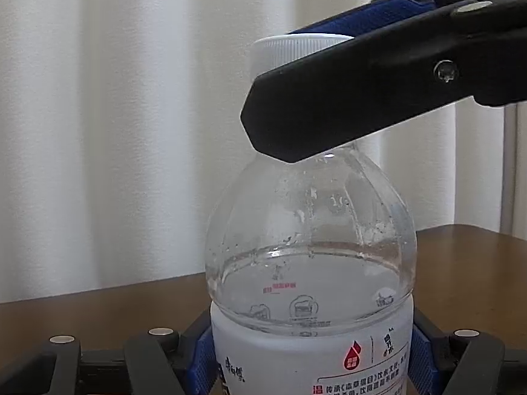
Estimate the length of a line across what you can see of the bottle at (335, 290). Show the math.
Actual size ≈ 4.8 cm
Opposite edges: (211, 297), (412, 287)
Apparent size = √((412 − 211)² + (297 − 287)²) = 201 px
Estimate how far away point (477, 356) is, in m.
0.088
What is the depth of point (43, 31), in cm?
36.4
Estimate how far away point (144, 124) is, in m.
0.431
